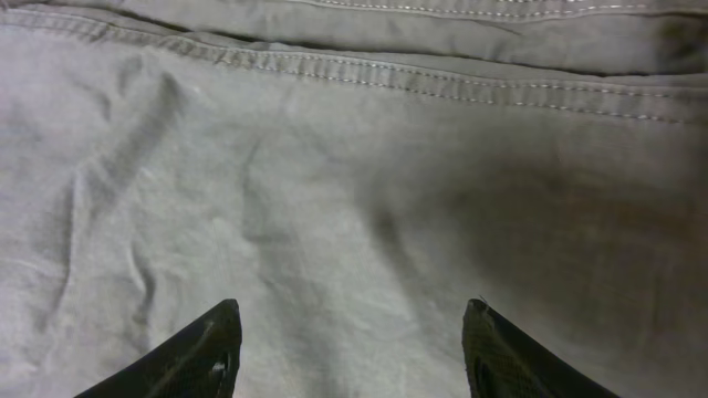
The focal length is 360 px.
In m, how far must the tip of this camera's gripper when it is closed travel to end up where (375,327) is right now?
0.054

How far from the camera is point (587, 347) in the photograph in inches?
4.97

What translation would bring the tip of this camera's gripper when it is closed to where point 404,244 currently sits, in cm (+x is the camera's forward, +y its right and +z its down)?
(5.1, 2.2, -1.6)

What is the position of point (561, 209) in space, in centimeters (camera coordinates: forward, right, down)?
(13.1, 7.8, 0.4)

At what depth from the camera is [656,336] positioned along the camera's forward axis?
121mm

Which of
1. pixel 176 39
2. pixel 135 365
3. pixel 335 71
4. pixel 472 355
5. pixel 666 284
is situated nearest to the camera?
pixel 135 365

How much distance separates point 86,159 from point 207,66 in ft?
0.280

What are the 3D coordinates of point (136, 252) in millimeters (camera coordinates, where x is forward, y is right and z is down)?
(179, -107, 28)

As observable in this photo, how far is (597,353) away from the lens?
12.5cm

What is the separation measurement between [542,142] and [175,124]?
166 mm

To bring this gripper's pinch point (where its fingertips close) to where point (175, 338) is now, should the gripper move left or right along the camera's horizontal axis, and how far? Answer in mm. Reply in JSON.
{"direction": "left", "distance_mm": 34}

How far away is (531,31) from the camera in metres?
0.137

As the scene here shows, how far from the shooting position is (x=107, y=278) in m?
0.183

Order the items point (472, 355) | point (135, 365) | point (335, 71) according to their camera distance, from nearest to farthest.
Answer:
point (135, 365), point (472, 355), point (335, 71)

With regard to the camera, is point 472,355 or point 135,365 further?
point 472,355

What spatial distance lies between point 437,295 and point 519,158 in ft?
0.200

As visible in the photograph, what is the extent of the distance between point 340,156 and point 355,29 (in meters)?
0.056

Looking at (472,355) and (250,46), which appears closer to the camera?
(472,355)

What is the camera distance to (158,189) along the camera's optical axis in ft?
0.584

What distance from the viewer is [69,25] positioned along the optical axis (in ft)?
0.669

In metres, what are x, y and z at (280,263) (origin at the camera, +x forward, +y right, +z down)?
(0.158, -0.031, 0.029)

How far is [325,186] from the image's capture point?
155 millimetres

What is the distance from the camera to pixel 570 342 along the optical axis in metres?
0.128

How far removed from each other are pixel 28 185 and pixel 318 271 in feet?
0.596

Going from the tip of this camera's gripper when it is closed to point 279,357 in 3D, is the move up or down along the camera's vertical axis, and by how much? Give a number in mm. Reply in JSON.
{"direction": "down", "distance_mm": 35}

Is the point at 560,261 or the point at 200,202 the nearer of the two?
the point at 560,261

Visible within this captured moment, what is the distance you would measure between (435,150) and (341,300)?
0.237ft
